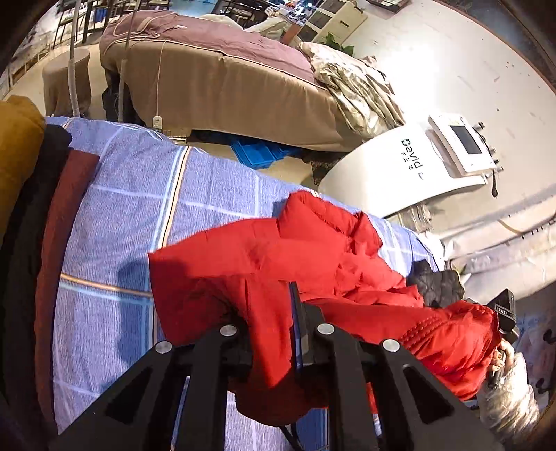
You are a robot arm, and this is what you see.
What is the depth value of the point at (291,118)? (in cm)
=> 108.6 cm
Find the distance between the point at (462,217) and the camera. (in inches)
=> 34.6 in
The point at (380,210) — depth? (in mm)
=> 828 mm
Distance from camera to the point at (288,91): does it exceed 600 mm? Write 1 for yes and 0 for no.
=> 1
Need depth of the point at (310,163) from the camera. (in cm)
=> 160.4 cm
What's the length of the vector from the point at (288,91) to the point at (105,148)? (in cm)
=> 93.7 cm
